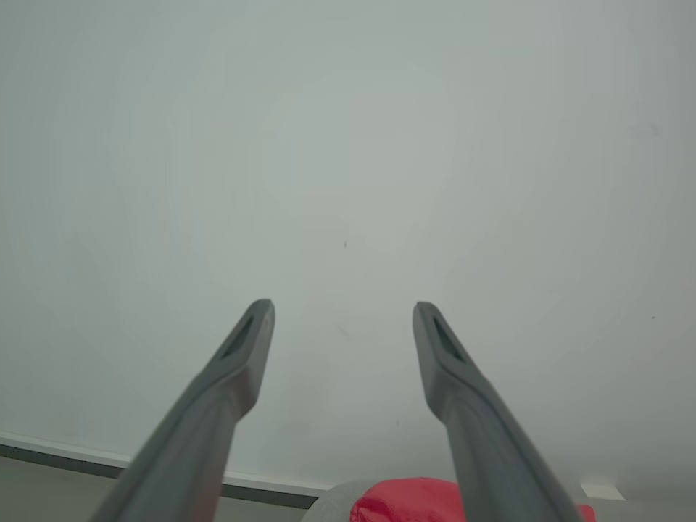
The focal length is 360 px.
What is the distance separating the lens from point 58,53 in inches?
18.15

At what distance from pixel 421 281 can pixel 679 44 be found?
402mm

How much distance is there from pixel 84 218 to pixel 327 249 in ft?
1.14

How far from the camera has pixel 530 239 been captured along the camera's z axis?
1.470 ft

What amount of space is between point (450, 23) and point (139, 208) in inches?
17.92

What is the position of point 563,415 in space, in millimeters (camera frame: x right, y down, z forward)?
(320, 229, 501)

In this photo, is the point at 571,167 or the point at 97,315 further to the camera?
the point at 97,315

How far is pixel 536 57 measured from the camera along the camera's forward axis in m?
0.42

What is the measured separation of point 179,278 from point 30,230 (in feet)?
0.78

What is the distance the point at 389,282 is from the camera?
472mm

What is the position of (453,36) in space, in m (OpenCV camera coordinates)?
(0.121, -0.258, 0.421)

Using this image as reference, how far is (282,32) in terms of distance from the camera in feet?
1.43

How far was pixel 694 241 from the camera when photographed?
0.43 meters

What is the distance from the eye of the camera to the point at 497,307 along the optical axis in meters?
0.47

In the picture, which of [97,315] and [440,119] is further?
[97,315]

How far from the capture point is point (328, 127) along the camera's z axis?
44.6 cm

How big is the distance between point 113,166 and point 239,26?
0.24 m

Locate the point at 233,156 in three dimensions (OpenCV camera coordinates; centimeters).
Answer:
(-14.7, -13.3, 46.3)

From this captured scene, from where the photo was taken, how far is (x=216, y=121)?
0.46 metres

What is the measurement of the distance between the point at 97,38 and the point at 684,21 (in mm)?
703
